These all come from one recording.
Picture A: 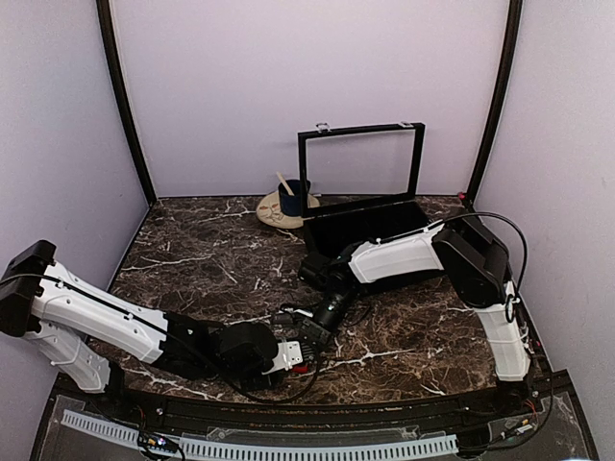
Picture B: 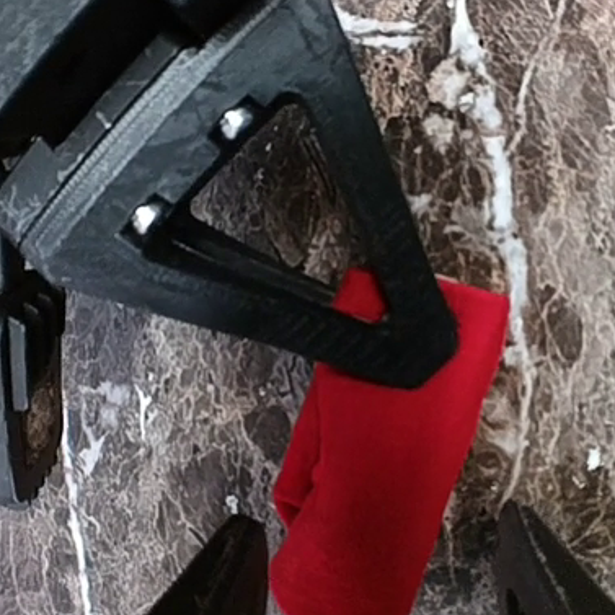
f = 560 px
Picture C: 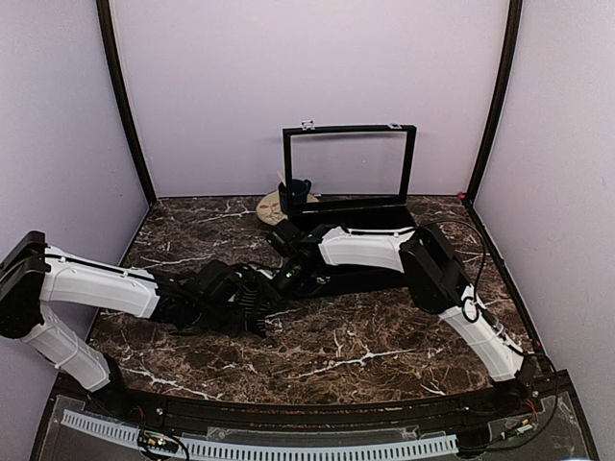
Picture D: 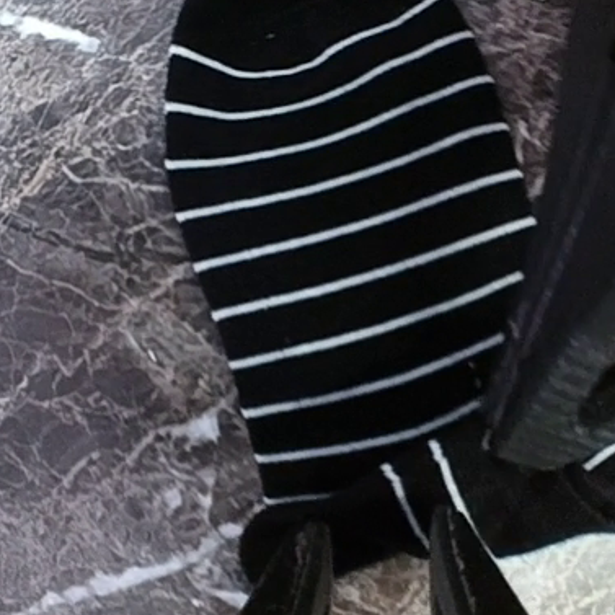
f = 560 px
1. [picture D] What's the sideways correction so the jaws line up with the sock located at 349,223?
0.006 m left
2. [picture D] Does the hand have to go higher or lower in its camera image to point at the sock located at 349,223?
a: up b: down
a
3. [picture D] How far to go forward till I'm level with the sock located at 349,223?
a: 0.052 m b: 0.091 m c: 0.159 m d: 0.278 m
a
